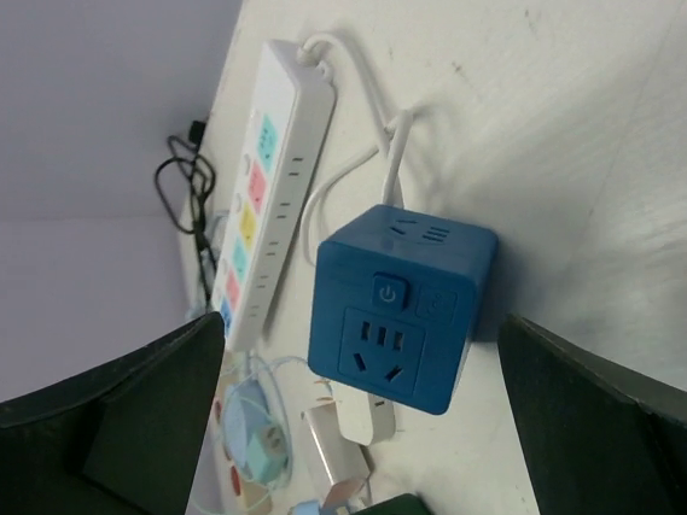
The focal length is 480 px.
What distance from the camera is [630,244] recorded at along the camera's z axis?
0.493ft

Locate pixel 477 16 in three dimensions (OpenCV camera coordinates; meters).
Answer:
(0.058, -0.104, 0.202)

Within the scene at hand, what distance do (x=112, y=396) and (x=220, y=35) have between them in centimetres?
56.3

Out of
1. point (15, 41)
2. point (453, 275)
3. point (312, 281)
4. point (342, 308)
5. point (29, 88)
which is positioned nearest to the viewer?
point (453, 275)

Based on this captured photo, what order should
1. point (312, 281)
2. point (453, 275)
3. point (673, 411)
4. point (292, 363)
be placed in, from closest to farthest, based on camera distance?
point (673, 411)
point (453, 275)
point (312, 281)
point (292, 363)

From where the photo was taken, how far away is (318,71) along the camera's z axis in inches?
12.67

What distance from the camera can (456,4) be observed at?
0.697 feet

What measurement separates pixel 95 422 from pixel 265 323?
0.440 metres

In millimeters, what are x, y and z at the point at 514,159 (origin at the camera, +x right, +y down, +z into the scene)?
(70, -40, 190)

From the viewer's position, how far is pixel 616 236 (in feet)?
0.506

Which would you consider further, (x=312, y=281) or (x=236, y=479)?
(x=236, y=479)

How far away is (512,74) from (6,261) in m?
0.970

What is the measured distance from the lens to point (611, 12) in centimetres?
15.0

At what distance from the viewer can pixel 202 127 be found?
0.700 m

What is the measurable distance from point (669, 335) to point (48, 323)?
0.973 metres

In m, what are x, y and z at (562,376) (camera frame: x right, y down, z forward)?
(0.047, 0.026, 0.099)

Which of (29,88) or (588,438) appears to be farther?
(29,88)

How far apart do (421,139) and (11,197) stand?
81.3 cm

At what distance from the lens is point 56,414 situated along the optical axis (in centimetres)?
7.3

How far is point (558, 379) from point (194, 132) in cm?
68.6

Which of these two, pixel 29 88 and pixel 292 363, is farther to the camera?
pixel 29 88

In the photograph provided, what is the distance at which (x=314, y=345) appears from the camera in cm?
18.6

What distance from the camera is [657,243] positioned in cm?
14.3
